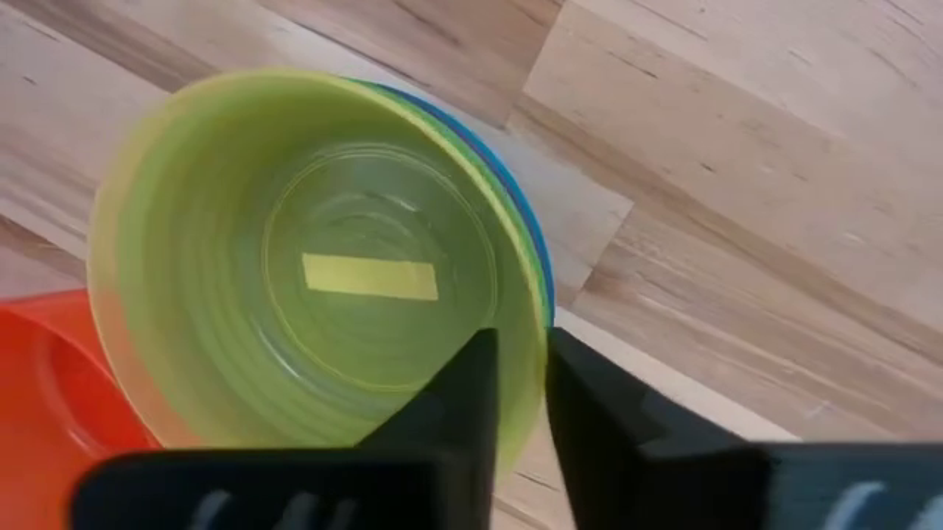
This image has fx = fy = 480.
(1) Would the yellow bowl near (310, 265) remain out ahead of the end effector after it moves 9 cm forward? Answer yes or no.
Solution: No.
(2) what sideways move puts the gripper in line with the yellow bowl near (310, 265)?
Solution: Roughly 6.6 cm to the left.
